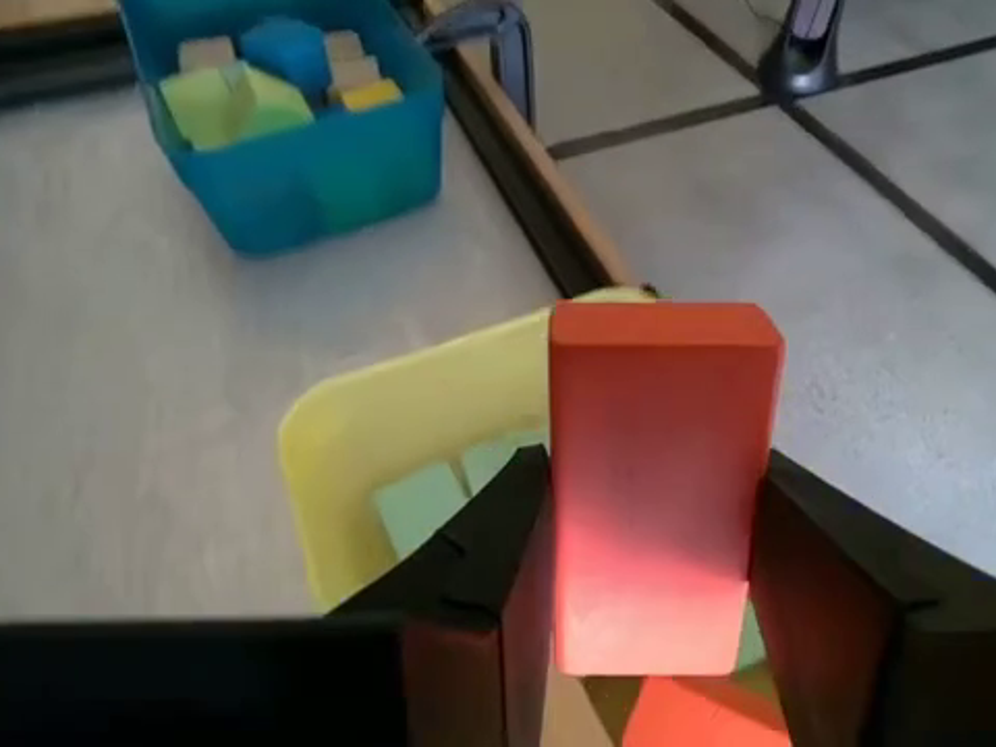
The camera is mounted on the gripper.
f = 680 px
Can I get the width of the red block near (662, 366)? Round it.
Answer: 3 cm
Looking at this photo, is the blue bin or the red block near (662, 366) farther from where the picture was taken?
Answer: the blue bin
